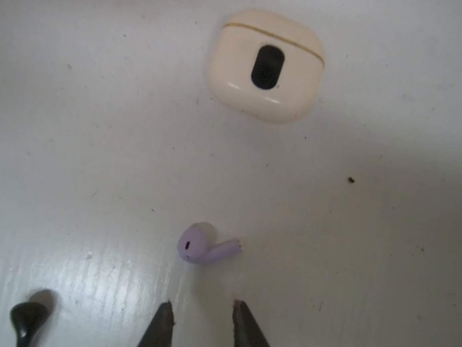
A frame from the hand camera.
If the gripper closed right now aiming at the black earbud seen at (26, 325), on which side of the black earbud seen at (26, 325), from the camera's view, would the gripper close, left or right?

right

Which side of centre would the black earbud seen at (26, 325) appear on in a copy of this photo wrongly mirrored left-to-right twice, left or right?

left

